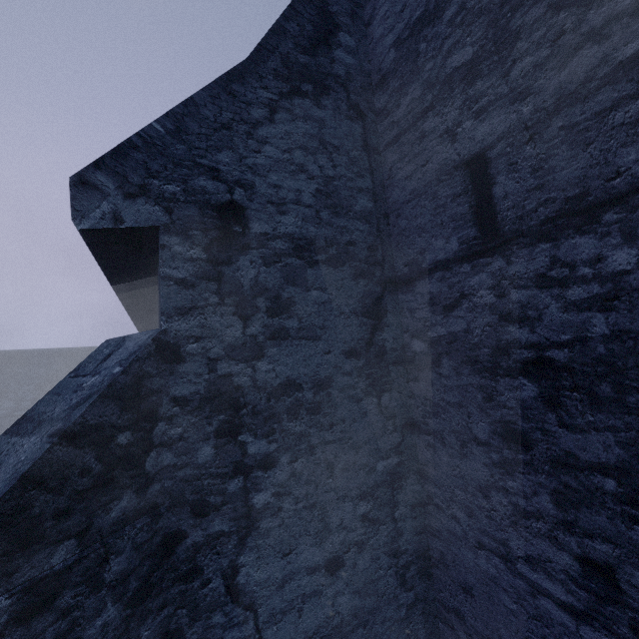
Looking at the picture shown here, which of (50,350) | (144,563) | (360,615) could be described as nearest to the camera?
(144,563)

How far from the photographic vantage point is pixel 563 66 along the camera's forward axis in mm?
2111

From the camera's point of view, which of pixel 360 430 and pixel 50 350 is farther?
pixel 50 350

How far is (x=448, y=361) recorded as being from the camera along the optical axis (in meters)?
2.99

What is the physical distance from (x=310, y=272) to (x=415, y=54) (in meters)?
2.50

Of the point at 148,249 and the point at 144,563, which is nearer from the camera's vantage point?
the point at 144,563

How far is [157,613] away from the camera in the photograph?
2.15 metres

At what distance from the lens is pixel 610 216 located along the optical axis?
1.91 metres

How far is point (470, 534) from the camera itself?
2828 millimetres

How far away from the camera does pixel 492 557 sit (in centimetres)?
265

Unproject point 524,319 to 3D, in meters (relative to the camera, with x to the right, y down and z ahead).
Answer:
(1.52, 0.00, 2.37)

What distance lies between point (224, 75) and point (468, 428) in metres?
3.94

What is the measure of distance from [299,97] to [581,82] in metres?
2.45

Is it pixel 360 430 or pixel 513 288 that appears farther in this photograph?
pixel 360 430

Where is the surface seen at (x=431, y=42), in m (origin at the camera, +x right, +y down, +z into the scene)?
(1.08, -2.67, 3.08)

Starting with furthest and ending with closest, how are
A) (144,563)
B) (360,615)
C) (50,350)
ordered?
(50,350) → (360,615) → (144,563)

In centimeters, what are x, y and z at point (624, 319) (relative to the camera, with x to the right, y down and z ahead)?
(178, 0, 187)

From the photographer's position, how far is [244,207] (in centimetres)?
290

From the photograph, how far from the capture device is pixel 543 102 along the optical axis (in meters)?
2.22

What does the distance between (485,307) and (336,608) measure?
288 cm

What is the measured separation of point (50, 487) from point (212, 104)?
3129 mm

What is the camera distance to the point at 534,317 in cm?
231

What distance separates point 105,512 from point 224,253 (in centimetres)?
199
